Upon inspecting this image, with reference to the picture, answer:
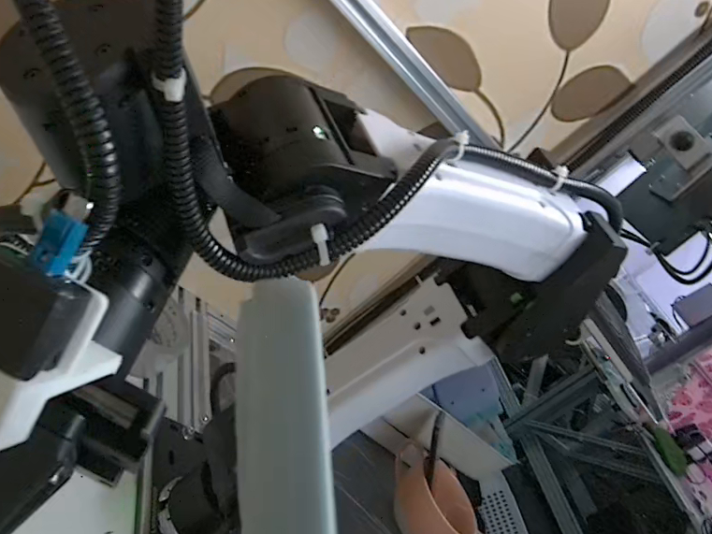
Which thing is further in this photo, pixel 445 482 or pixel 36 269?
pixel 445 482

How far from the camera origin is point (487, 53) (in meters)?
0.714

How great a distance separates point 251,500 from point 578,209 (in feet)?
1.314

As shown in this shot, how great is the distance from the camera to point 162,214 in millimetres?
275

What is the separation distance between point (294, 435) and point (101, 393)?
0.184 m

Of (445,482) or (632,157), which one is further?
(445,482)

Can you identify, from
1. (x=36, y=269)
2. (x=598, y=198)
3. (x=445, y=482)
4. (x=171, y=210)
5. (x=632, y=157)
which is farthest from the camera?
(x=445, y=482)

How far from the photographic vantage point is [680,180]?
0.784 meters

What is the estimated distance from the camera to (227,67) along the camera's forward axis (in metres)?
0.657

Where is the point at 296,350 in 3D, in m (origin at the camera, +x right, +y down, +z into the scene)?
(-0.009, 0.011, 0.086)

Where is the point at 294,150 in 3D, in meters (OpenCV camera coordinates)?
(-0.030, -0.051, 0.285)

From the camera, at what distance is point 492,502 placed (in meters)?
1.296

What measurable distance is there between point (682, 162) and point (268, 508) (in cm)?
84.0

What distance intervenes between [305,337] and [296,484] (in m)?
0.020

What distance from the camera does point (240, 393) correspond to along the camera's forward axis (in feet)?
0.268

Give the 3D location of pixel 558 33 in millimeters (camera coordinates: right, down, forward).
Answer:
(221, -246, 719)

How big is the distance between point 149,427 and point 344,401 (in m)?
0.269

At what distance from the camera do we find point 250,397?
0.081 m

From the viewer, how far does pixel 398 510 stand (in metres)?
0.916

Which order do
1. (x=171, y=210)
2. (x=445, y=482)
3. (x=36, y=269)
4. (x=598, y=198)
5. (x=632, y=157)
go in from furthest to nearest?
(x=445, y=482), (x=632, y=157), (x=598, y=198), (x=171, y=210), (x=36, y=269)

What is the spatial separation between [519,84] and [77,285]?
2.188 ft

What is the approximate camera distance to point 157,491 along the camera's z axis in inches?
23.16
